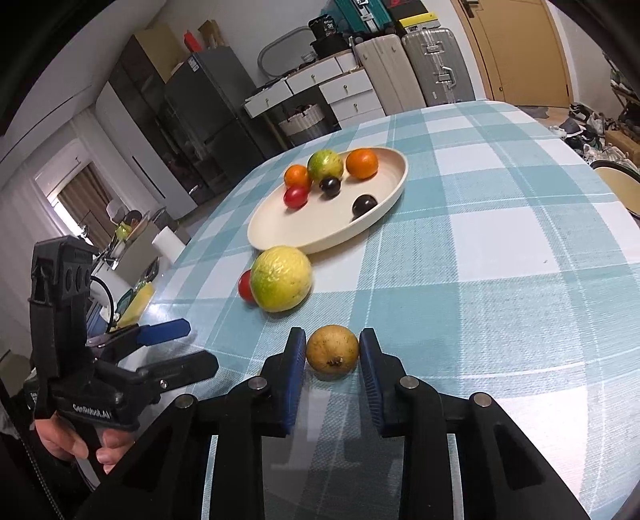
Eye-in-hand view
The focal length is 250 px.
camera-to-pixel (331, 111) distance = 1681 mm
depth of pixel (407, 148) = 324 mm
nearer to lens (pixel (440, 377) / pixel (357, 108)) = pixel (440, 377)
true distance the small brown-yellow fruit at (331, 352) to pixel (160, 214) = 1996 mm
